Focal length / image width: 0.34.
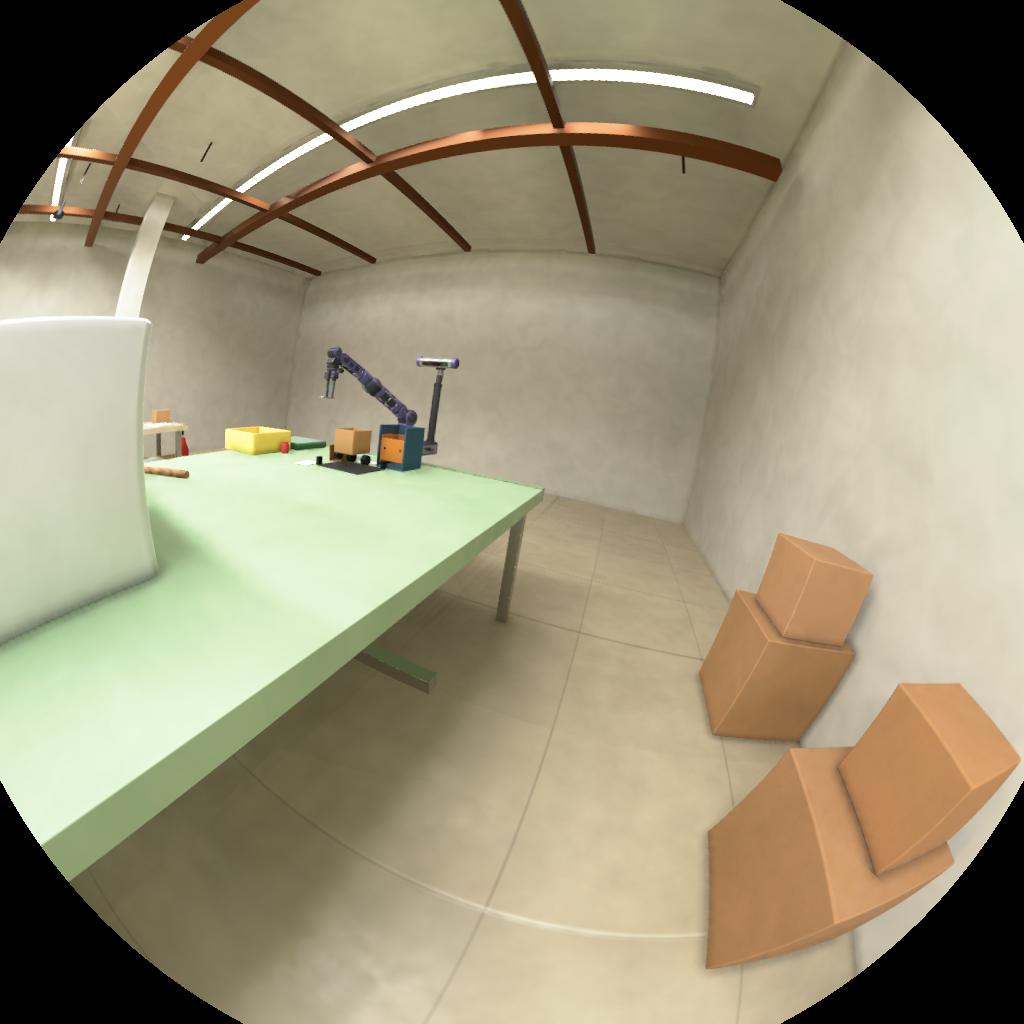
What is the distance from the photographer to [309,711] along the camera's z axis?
1.046m

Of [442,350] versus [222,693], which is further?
[442,350]

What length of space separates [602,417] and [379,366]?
4418 millimetres

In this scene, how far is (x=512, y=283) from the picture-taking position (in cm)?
511.9

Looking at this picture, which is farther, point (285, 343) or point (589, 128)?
point (285, 343)

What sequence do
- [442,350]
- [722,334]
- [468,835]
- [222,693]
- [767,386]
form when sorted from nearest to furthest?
[222,693] → [468,835] → [767,386] → [722,334] → [442,350]

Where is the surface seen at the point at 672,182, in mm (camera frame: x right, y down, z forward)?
(1763, -3618, 2299)

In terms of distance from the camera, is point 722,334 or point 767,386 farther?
point 722,334

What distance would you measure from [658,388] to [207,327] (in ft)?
28.108

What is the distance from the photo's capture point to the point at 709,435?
4413mm

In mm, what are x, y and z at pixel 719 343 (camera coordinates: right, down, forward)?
(3155, -2562, 4216)

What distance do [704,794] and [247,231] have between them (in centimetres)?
740.1

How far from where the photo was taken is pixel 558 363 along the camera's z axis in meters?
5.234

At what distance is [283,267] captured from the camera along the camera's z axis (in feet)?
17.665

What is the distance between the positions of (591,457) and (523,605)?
12.266ft

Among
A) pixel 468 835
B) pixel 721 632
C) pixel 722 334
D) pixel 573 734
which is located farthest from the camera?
pixel 722 334

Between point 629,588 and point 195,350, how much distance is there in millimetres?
8282

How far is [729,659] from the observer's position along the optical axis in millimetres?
1318

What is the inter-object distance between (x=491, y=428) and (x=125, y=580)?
5678 mm

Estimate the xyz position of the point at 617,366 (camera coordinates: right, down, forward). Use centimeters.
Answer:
(165.4, -228.1, 497.0)

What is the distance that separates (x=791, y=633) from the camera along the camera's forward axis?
3.379 ft

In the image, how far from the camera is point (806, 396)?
5.746 feet

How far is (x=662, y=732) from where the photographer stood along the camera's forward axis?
121.9 centimetres
